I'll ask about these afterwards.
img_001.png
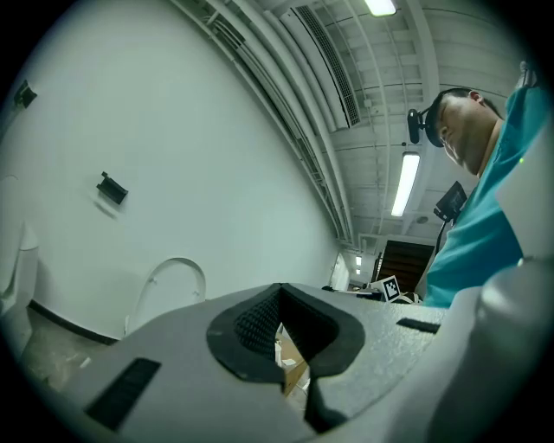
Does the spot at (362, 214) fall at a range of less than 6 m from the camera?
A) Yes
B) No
A)
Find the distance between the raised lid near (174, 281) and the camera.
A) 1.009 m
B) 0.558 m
B)
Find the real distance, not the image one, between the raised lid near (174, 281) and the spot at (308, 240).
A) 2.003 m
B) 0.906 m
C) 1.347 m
A)
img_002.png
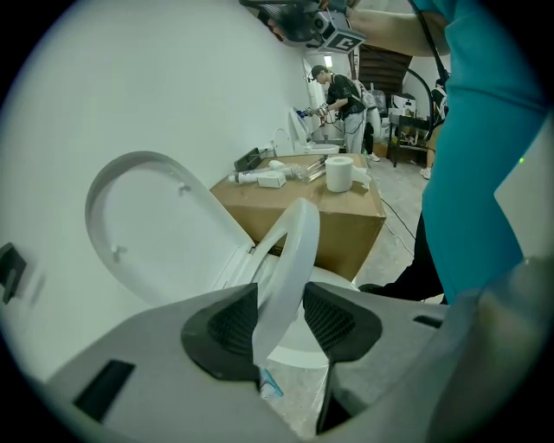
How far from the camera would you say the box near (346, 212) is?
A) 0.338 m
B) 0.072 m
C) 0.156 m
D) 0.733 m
A)
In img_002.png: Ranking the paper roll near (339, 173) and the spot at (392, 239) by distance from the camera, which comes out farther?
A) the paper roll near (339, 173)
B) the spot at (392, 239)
B)
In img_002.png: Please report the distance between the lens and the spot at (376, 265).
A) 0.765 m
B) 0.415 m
A)
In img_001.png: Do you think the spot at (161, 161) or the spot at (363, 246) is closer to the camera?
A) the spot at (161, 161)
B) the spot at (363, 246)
A)
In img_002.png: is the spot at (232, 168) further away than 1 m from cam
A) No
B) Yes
A)
